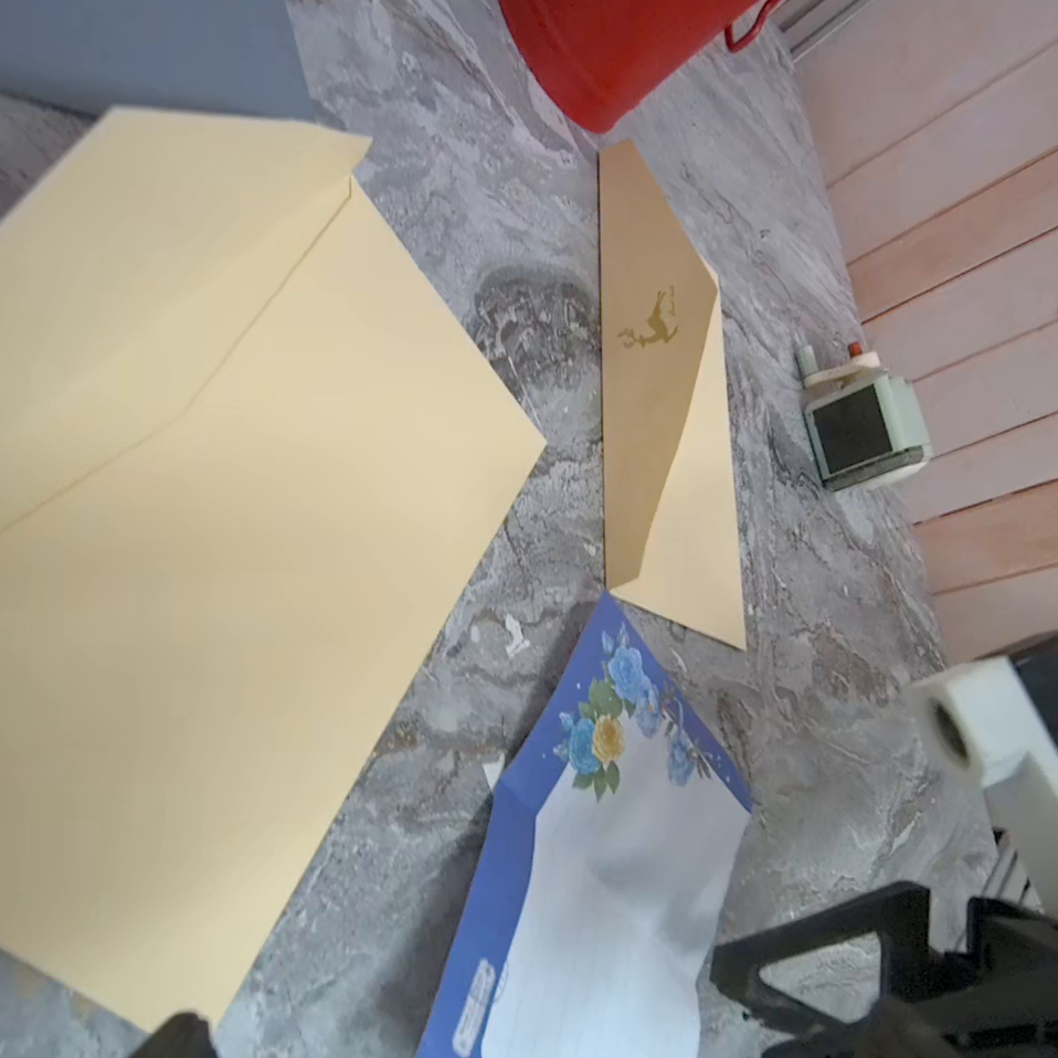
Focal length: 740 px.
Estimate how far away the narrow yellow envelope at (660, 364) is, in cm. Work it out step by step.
True span ≈ 19.9 cm
Opposite edges: (647, 163), (677, 623)
Span in pixels = √((677 - 647)² + (623 - 163)²) = 461 px
Depth = focal length · true span / span in pixels = 740 · 19.9 / 461 = 31.9 cm
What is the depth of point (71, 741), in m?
0.157
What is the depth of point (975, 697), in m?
0.212
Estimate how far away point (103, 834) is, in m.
0.157
